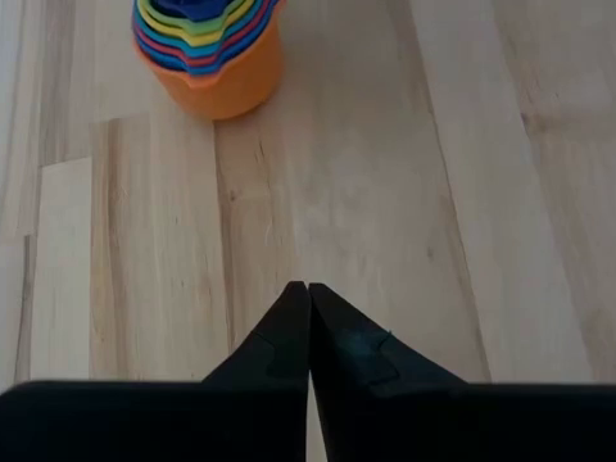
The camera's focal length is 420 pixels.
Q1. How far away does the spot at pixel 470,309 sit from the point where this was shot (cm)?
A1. ~22.7 cm

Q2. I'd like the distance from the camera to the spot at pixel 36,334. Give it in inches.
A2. ~10.2 in

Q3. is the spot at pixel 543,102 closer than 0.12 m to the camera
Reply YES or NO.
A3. NO

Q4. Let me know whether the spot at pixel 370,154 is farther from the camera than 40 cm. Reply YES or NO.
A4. NO

